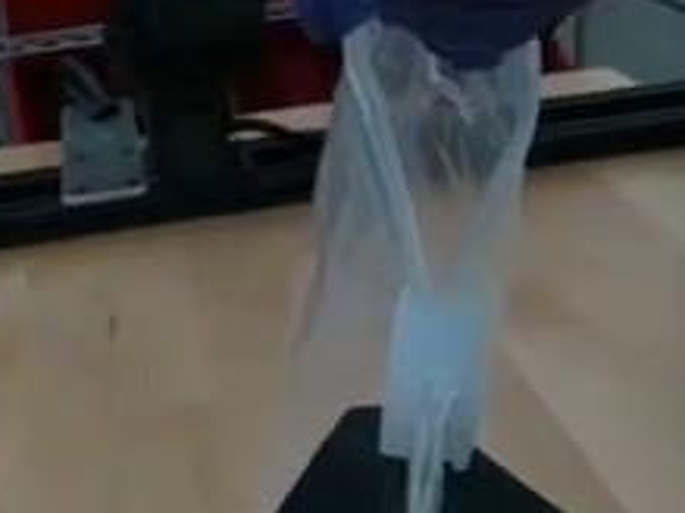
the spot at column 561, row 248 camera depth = 54 centimeters
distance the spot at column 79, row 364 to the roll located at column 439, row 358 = 39 centimeters
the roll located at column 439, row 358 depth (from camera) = 10 centimeters
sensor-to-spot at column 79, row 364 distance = 46 centimeters
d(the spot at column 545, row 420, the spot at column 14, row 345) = 25 centimeters
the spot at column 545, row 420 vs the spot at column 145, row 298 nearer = the spot at column 545, row 420
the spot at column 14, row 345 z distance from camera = 48 centimeters
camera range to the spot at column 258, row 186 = 60 centimeters
